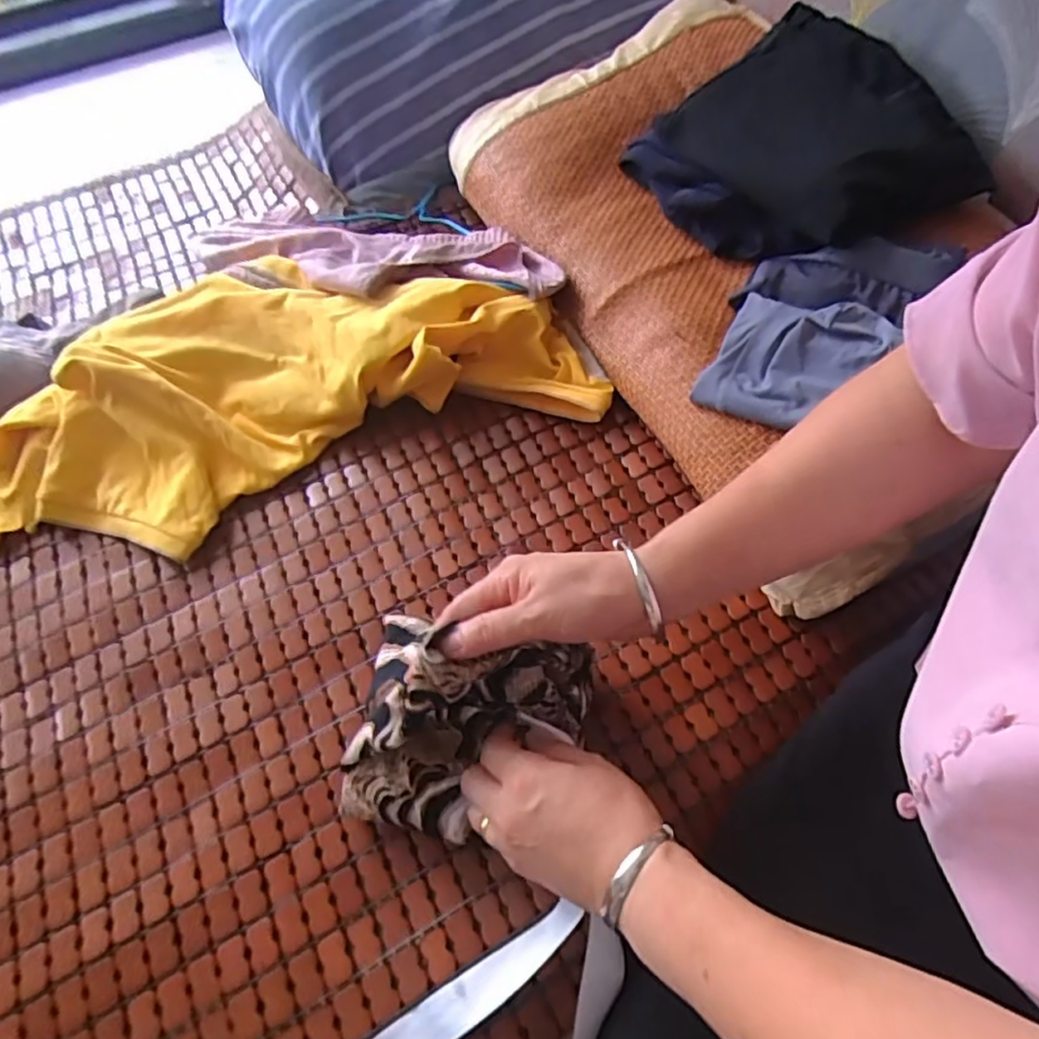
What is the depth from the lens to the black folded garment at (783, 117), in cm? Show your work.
Edges: (704, 246), (917, 71)
Actual span parallel to the image plane ≈ 24.6 cm
Span in the image = √((917 - 704)² + (246 - 71)²) = 276 px
Focal length ≈ 660 px
Distance = focal length · actual span / span in the image = 660 · 24.6 / 276 = 58.8 cm
